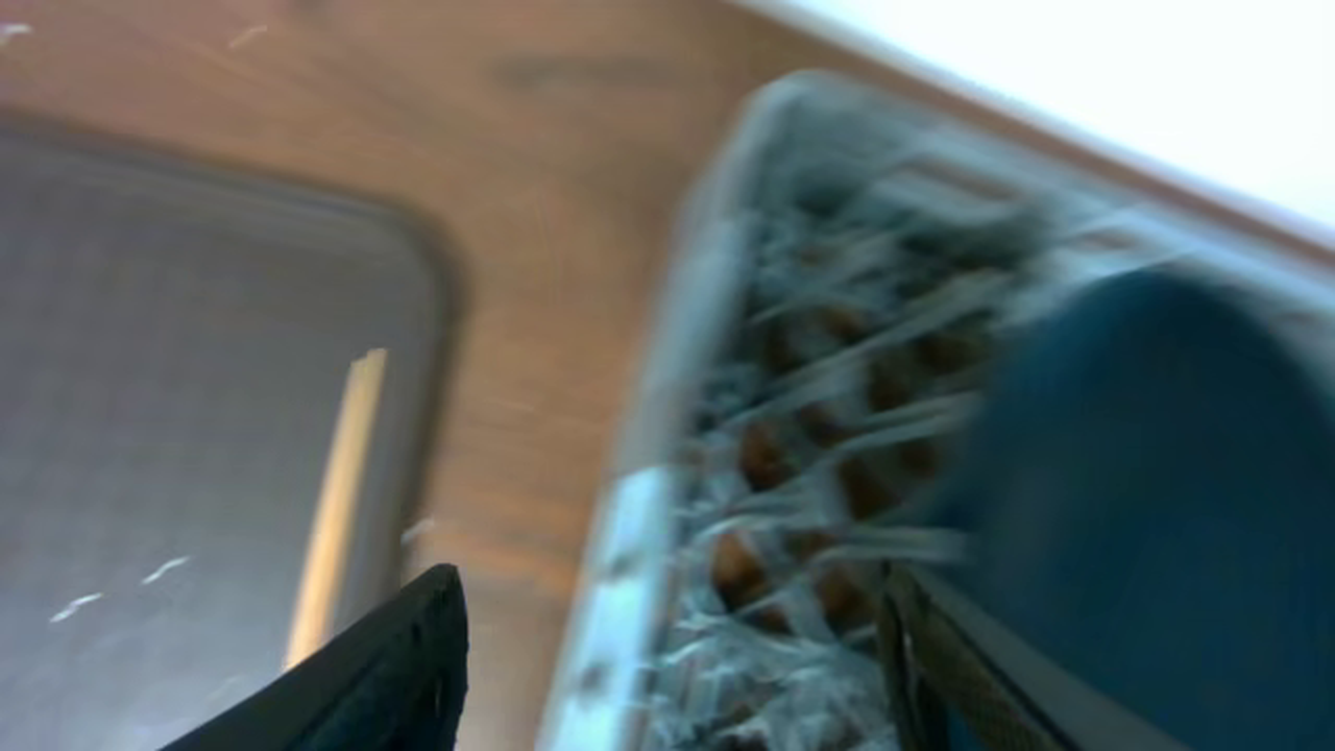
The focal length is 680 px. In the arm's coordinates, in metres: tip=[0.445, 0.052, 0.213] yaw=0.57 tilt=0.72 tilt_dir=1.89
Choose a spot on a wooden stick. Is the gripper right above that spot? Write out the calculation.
Wooden stick: pixel (330, 530)
Spot straight below the gripper: (555, 573)
Offset right in the picture ≈ -0.096 m
Offset up in the picture ≈ 0.017 m
Picture right, in the arm's axes = (cos(yaw), sin(yaw)) = (cos(0.57), sin(0.57)) = (0.842, 0.540)
Picture up, in the arm's axes = (-sin(yaw), cos(yaw)) = (-0.540, 0.842)
Move = offset right · picture right + offset up · picture up = -0.096 · (0.842, 0.540) + 0.017 · (-0.540, 0.842) = (-0.090, -0.038) m
Goal = tip + move = (0.445, 0.052) + (-0.090, -0.038) = (0.355, 0.014) m
Distance to move = √((-0.090)² + (-0.038)²) = 0.098 m
Lined up (within 0.02 m)? 0.098 ≥ 0.02, so no
